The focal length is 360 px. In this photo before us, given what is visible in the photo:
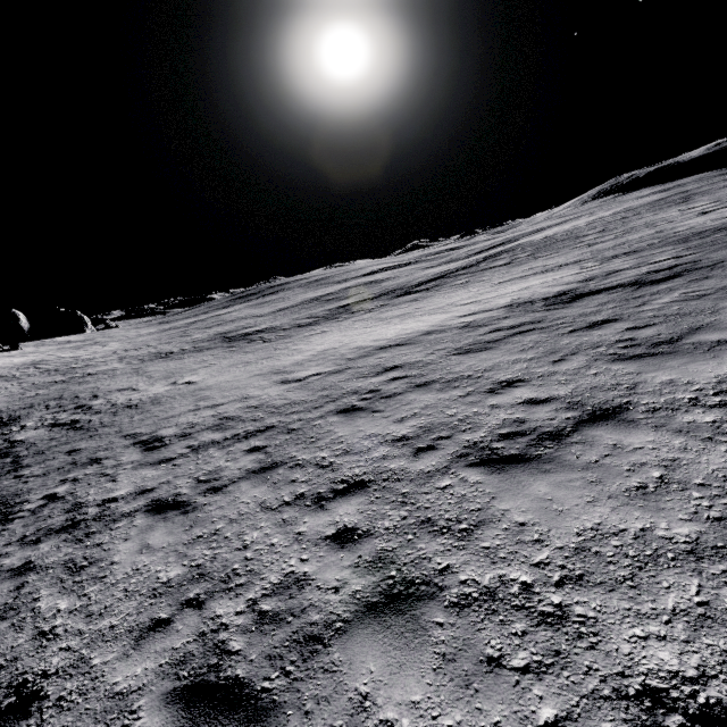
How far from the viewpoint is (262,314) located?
41562mm

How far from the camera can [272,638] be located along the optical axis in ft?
11.5

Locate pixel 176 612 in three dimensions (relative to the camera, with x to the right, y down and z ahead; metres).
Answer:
(-2.14, 2.86, 4.16)

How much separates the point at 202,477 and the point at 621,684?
7048mm

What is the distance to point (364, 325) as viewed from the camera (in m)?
20.9

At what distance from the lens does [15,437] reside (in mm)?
15516

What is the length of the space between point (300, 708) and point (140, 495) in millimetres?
6090

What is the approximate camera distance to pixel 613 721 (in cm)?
228

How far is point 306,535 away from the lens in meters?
4.80

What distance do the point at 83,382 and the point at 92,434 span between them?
46.3 feet

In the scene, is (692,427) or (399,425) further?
(399,425)

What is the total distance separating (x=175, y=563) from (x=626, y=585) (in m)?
5.26

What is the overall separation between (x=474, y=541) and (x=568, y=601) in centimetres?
103

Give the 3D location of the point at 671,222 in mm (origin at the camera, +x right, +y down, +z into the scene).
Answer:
(16690, -7654, 19672)

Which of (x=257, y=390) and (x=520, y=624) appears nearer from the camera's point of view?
(x=520, y=624)

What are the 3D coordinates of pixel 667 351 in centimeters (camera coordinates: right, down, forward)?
(581, -23, 695)

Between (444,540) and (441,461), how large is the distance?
1.58m

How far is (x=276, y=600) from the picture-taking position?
3930mm

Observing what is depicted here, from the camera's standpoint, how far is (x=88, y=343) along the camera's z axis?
199 feet

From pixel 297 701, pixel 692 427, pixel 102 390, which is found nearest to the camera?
pixel 297 701

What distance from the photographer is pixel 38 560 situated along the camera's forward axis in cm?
617

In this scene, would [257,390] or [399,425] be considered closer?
[399,425]

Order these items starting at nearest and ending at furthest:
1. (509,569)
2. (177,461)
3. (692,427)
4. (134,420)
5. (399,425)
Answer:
(509,569) < (692,427) < (399,425) < (177,461) < (134,420)
